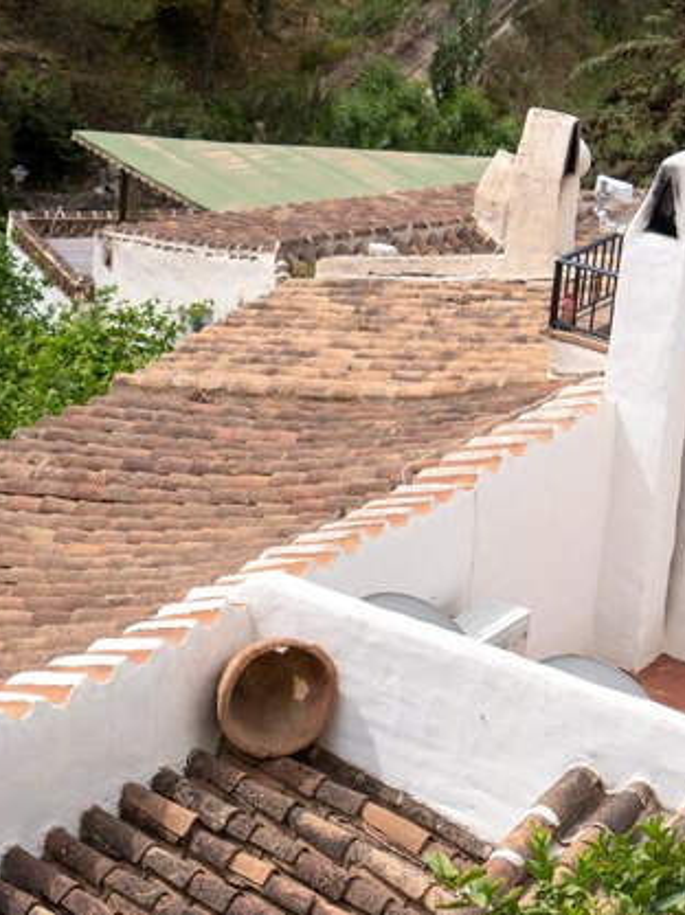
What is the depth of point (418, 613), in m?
8.93
